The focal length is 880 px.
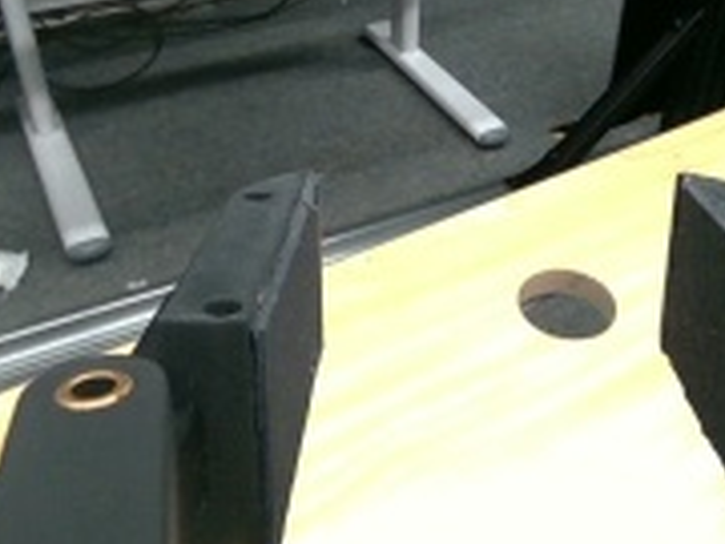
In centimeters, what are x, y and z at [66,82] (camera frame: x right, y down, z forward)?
(-59.5, -38.4, 177.0)

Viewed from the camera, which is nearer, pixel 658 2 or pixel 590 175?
pixel 590 175

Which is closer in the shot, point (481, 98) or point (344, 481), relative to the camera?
point (344, 481)

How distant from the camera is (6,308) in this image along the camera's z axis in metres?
1.31

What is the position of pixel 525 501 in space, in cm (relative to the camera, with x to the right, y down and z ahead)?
(6.7, 9.3, 36.2)

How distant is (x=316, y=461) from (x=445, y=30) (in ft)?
5.69

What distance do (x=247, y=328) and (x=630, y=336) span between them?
38.0cm

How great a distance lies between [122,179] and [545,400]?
1.27 metres

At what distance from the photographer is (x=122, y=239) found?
4.693ft

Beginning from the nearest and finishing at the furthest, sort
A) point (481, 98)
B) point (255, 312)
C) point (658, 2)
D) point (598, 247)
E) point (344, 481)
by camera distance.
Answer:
1. point (255, 312)
2. point (344, 481)
3. point (598, 247)
4. point (658, 2)
5. point (481, 98)

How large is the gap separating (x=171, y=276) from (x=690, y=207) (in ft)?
4.30

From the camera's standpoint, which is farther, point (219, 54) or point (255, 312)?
point (219, 54)

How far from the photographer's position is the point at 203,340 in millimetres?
75

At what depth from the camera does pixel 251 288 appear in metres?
0.08

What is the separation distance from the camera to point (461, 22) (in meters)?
2.01

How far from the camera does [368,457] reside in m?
0.38

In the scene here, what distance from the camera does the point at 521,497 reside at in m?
0.36

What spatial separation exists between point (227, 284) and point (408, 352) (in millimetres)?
343

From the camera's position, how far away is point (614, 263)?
46.4 centimetres

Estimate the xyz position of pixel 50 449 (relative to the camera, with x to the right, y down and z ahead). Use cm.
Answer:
(-2.2, 1.2, 6.4)

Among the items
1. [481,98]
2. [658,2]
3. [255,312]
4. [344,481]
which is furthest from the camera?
[481,98]

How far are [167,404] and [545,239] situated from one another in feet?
1.40

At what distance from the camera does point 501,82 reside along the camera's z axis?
5.949 ft
